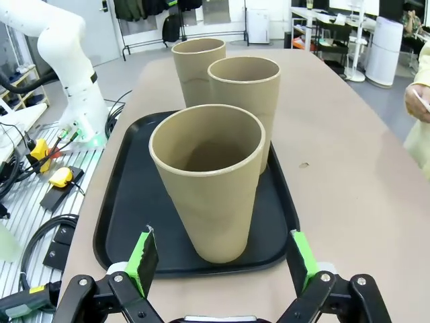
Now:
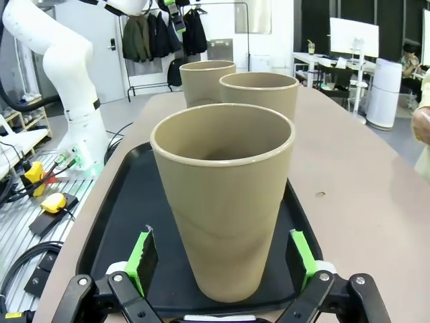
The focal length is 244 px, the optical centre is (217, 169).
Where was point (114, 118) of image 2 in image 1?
[112, 81]
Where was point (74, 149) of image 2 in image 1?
[76, 122]
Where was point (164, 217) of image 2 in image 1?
[165, 190]
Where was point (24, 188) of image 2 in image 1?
[31, 165]
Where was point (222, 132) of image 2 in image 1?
[209, 128]
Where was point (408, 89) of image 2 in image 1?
[409, 48]
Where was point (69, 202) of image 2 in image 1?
[75, 174]
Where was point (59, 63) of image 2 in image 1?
[54, 45]
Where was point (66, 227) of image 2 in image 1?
[75, 199]
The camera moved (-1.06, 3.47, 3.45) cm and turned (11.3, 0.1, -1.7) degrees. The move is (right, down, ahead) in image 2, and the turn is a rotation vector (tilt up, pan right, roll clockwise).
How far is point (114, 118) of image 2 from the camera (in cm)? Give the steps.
Same point in image 1: (112, 81)
Lens distortion: too large to triangulate
Depth ≈ 312.3 cm
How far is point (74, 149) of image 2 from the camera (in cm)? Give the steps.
Same point in image 1: (76, 122)
Lens distortion: too large to triangulate
Depth ≈ 63.4 cm
